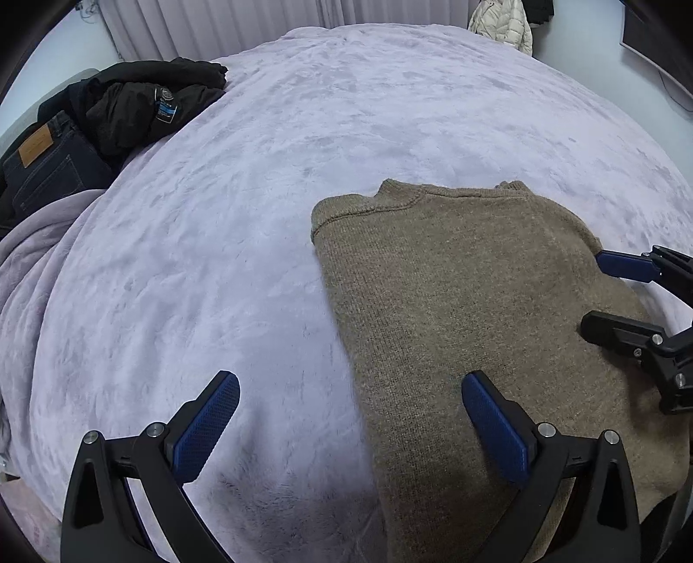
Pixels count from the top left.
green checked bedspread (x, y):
No green checked bedspread in this image.
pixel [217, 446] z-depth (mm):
126
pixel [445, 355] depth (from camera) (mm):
111
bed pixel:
[303, 152]
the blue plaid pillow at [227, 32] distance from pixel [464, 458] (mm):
No blue plaid pillow in this image.
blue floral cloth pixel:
Blue floral cloth not visible.
